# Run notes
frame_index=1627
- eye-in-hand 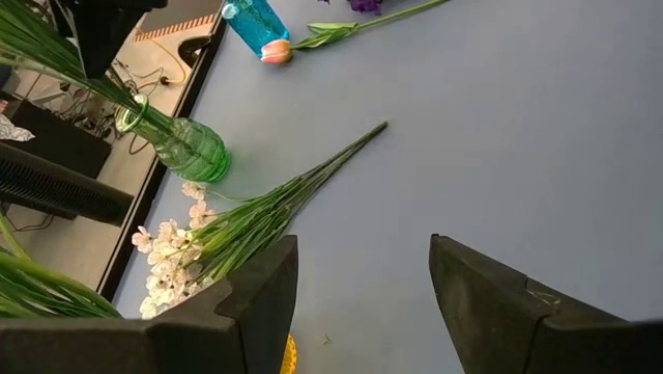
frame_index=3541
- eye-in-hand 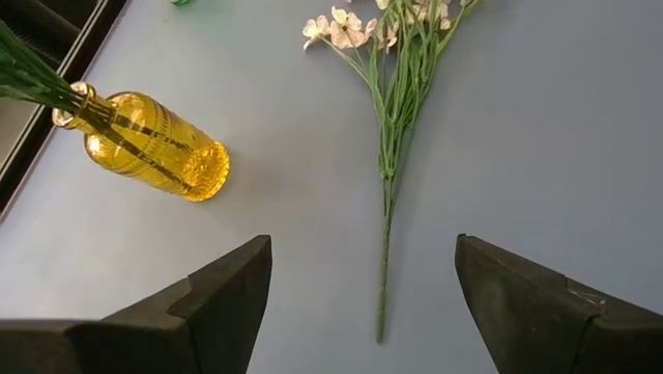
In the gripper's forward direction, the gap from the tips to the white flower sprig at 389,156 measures 15cm.
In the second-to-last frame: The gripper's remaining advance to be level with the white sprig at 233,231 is 24cm.
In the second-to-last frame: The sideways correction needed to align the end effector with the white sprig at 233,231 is 12cm left.
